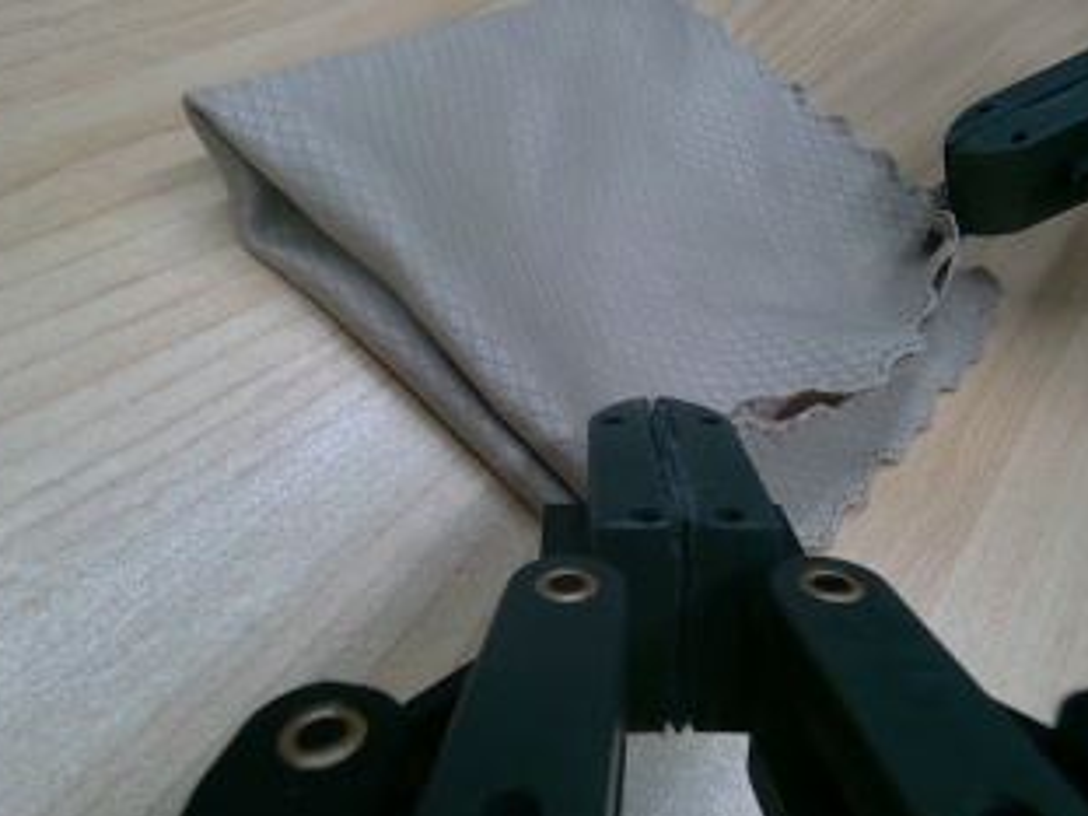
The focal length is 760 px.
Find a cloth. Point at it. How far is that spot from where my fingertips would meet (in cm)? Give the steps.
Where the fingertips would meet: at (642, 471), depth ≈ 11.4 cm
Cloth: at (568, 208), depth ≈ 14.4 cm
Forward = object depth − fingertip depth = 14.4 − 11.4 = 3.0 cm
Right of the fingertips ≈ -1.1 cm
Down from the fingertips ≈ -4.8 cm
Straight-line distance = √(forward² + right² + down²) = √(3.0² + (-1.1)² + (-4.8)²) = 5.8 cm
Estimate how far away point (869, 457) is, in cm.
13.9
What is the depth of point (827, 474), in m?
0.129
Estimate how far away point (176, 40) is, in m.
0.154
